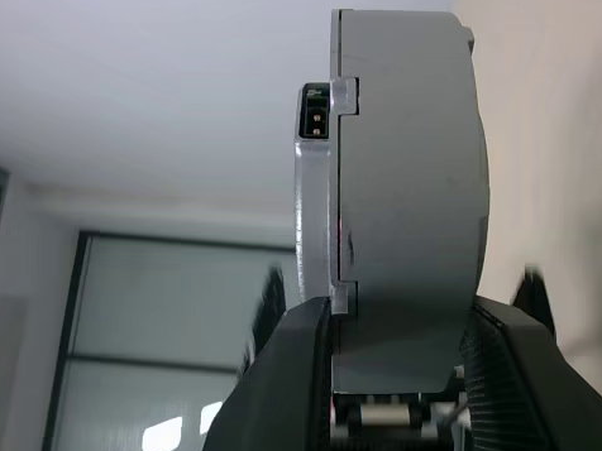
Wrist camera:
[request] In this picture, how far from the camera is the thinner silver-grey lid @ column 319, row 180?
[reply] approx. 9.4 cm
[request] i need the depth for the surface at column 520, row 317
[reply] approx. 7.9 cm
[request] If I drew a straight line from the surface at column 421, row 41 to the thinner silver-grey lid @ column 319, row 180, how long would it be?
[reply] approx. 3.5 cm
[request] how far away is the surface at column 421, row 41 from the camera in this shot
[reply] approx. 9.8 cm
